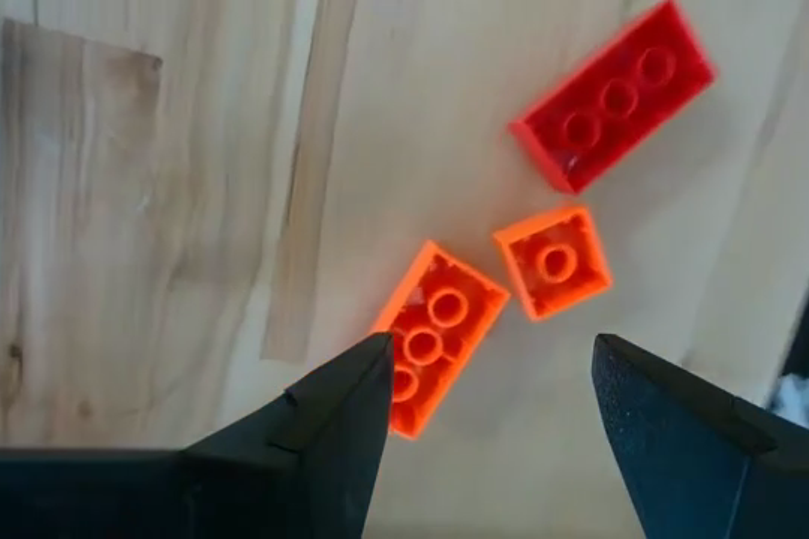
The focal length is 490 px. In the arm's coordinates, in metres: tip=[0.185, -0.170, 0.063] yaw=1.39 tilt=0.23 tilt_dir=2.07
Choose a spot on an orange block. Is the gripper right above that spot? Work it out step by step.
Orange block: at (442, 309)
Spot straight below the gripper: (455, 293)
Error right in the picture ≈ -0.005 m
Error up in the picture ≈ -0.006 m
Picture right, in the arm's axes = (cos(yaw), sin(yaw)) = (cos(1.39), sin(1.39)) = (0.180, 0.984)
Picture up, in the arm's axes = (-sin(yaw), cos(yaw)) = (-0.984, 0.180)
Move = error right * picture right + error up * picture up = -0.005 * (0.180, 0.984) + (-0.006) * (-0.984, 0.180) = (0.005, -0.006) m
Goal = tip + move = (0.185, -0.170) + (0.005, -0.006) = (0.190, -0.176) m
Distance to move = sqrt(0.005^2 + (-0.006)^2) = 0.008 m
Lined up (within 0.02 m)? 0.008 < 0.02, so yes
